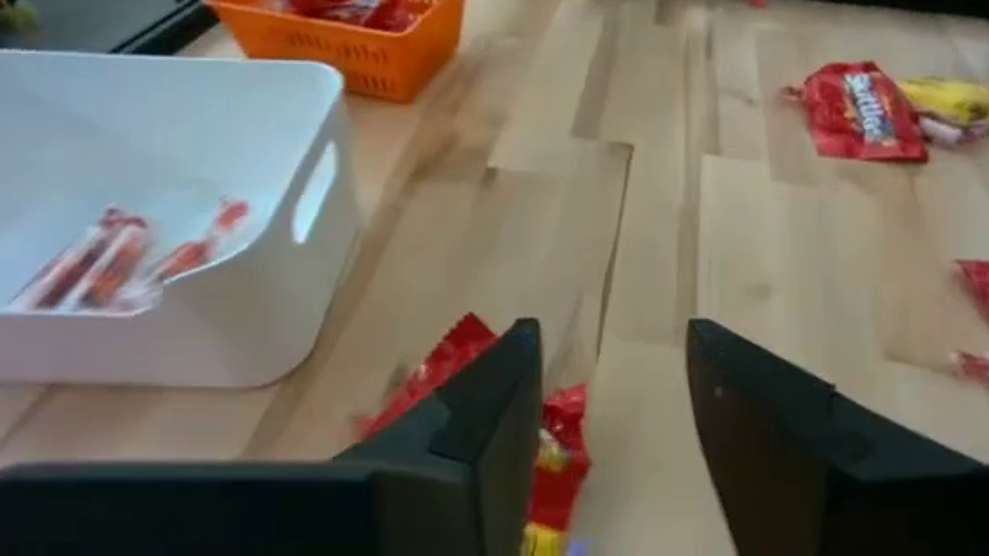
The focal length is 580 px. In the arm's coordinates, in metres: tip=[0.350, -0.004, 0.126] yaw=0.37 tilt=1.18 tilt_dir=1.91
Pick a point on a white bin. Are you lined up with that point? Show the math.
White bin: at (153, 133)
Going straight down, the gripper lands: below the picture
Error right in the picture ≈ -0.222 m
Error up in the picture ≈ 0.191 m
Picture right, in the arm's axes = (cos(yaw), sin(yaw)) = (cos(0.37), sin(0.37)) = (0.932, 0.362)
Picture up, in the arm's axes = (-sin(yaw), cos(yaw)) = (-0.362, 0.932)
Move = error right * picture right + error up * picture up = -0.222 * (0.932, 0.362) + 0.191 * (-0.362, 0.932) = (-0.276, 0.098) m
Goal = tip + move = (0.350, -0.004) + (-0.276, 0.098) = (0.074, 0.094) m
Distance to move = sqrt((-0.276)^2 + 0.098^2) = 0.293 m
Lined up (within 0.02 m)? 0.293 >= 0.02, so no
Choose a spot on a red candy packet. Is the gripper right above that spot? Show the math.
Red candy packet: at (860, 110)
Going straight down, the gripper lands: below the picture
Error right in the picture ≈ 0.197 m
Error up in the picture ≈ 0.280 m
Picture right, in the arm's axes = (cos(yaw), sin(yaw)) = (cos(0.37), sin(0.37)) = (0.932, 0.362)
Picture up, in the arm's axes = (-sin(yaw), cos(yaw)) = (-0.362, 0.932)
Move = error right * picture right + error up * picture up = 0.197 * (0.932, 0.362) + 0.280 * (-0.362, 0.932) = (0.082, 0.332) m
Goal = tip + move = (0.350, -0.004) + (0.082, 0.332) = (0.432, 0.328) m
Distance to move = sqrt(0.082^2 + 0.332^2) = 0.342 m
Lined up (within 0.02 m)? 0.342 >= 0.02, so no
